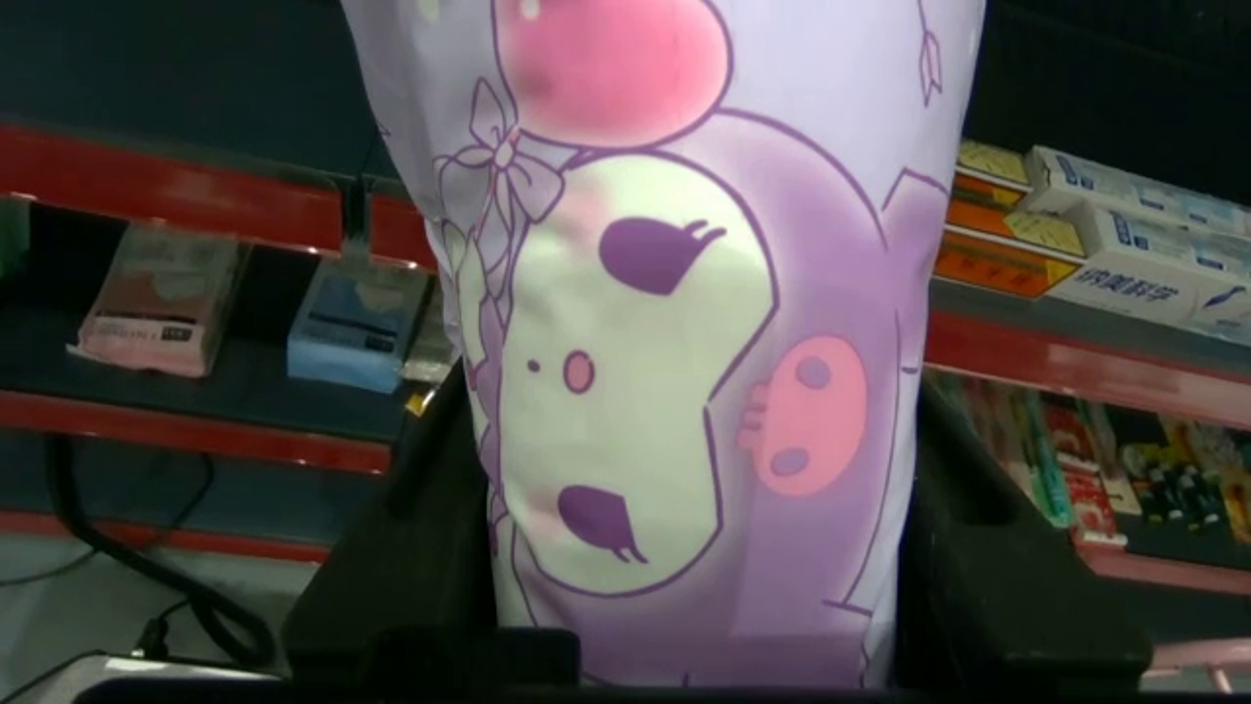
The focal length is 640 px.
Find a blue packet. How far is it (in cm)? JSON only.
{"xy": [352, 319], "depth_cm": 70.4}
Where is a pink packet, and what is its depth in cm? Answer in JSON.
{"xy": [161, 294], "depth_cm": 67.9}
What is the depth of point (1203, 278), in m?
0.381
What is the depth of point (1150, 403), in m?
0.433
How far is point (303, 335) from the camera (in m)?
0.683
